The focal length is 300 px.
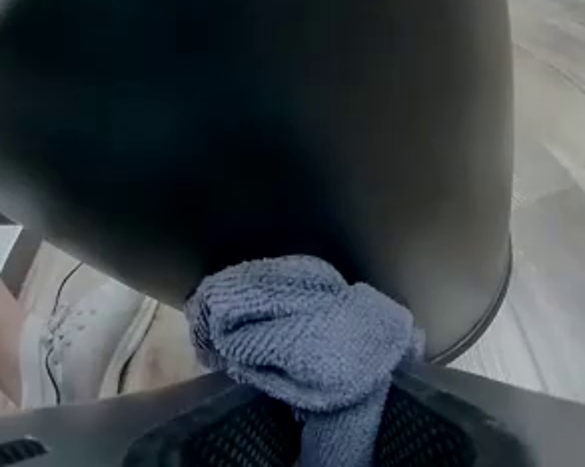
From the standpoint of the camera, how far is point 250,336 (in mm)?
84

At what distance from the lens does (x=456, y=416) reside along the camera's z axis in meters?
0.060

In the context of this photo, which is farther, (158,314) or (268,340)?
(158,314)

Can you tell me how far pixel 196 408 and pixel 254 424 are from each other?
0.71 inches

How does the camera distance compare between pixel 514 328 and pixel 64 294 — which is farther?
pixel 64 294

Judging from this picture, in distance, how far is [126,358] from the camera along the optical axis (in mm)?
367

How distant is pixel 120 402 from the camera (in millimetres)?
71

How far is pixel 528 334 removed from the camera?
0.547 feet

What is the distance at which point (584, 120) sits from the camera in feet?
0.671

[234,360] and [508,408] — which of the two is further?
[234,360]

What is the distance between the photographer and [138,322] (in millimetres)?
376

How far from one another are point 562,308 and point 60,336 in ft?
1.545

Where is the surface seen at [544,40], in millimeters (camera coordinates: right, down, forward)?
(333, -258, 275)

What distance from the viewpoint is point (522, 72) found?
0.895ft

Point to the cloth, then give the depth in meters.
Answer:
(306,332), 0.081 meters

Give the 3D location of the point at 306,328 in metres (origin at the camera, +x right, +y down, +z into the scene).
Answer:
(0.004, 0.026, 0.081)

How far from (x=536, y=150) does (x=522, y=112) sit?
59 millimetres

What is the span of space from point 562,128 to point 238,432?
1.135 feet
